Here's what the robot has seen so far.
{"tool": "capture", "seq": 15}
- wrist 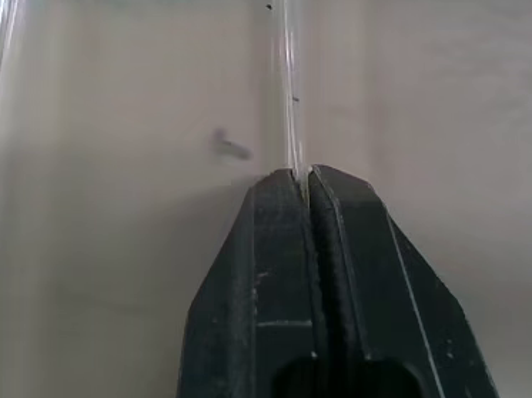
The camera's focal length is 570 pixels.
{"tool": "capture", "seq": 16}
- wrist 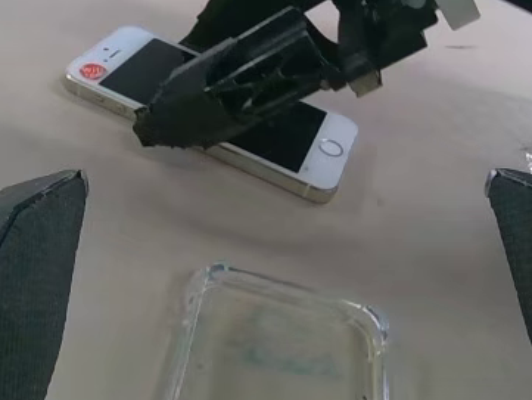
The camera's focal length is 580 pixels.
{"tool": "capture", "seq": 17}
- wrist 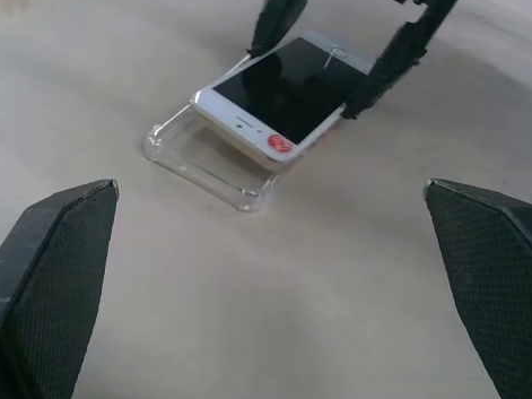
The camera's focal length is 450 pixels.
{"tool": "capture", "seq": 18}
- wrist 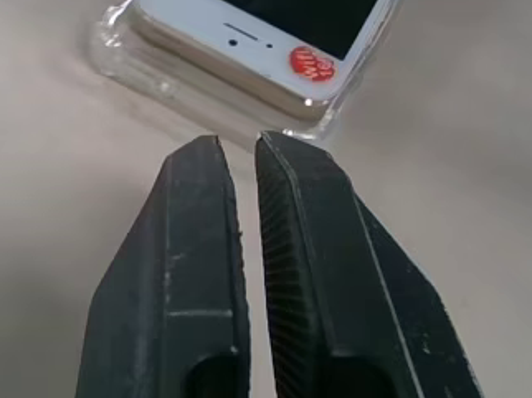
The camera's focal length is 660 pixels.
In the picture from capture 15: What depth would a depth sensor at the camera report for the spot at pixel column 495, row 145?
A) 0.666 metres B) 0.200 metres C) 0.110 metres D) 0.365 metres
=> C
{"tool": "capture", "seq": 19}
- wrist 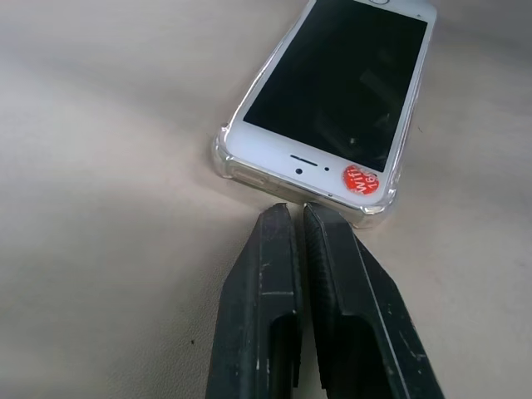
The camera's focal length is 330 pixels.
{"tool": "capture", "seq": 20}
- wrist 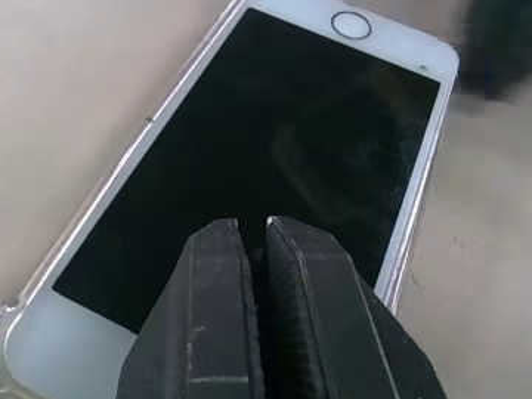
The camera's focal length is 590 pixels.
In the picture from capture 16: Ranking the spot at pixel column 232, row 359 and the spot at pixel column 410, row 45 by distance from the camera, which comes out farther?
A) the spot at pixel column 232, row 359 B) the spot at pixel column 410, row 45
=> B
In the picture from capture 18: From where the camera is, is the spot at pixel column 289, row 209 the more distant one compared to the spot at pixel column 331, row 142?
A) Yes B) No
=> B
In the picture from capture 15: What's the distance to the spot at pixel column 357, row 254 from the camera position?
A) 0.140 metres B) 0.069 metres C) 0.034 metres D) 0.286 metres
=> B
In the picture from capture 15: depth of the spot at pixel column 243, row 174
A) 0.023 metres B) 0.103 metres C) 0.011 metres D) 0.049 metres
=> B
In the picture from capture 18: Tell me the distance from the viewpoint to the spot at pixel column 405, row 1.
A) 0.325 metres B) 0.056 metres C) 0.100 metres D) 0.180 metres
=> D
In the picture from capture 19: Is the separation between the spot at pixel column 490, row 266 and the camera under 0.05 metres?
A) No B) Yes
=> A
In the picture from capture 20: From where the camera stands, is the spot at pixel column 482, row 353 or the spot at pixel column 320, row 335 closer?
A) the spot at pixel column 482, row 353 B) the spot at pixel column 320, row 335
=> B
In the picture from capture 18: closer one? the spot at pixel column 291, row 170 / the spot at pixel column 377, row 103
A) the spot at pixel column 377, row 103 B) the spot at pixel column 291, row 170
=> B
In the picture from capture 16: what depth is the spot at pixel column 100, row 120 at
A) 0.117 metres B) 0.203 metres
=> B
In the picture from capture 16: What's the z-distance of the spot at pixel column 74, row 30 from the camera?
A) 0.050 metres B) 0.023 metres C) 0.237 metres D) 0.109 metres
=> C
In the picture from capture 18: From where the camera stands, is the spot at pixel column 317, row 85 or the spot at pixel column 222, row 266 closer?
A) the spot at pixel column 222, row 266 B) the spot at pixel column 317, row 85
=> A
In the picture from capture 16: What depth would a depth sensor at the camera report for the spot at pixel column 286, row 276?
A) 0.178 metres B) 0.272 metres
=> A
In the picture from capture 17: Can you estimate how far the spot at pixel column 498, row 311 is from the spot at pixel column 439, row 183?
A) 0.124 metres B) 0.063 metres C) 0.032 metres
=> C
